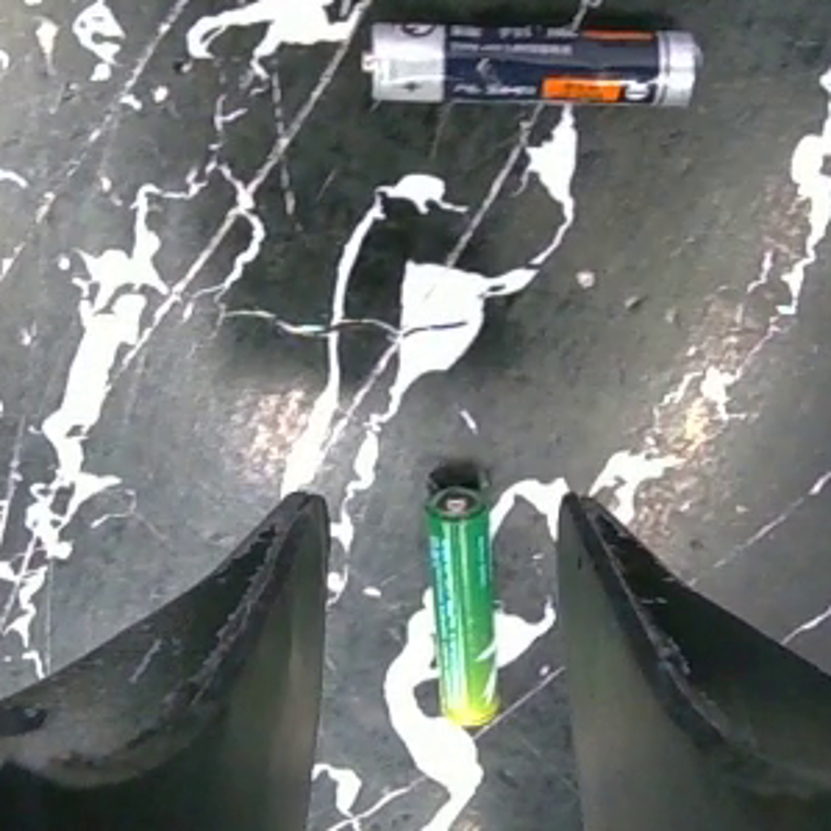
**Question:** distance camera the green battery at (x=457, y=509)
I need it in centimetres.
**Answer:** Approximately 17.3cm.

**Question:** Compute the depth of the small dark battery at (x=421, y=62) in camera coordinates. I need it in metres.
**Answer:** About 0.141m.

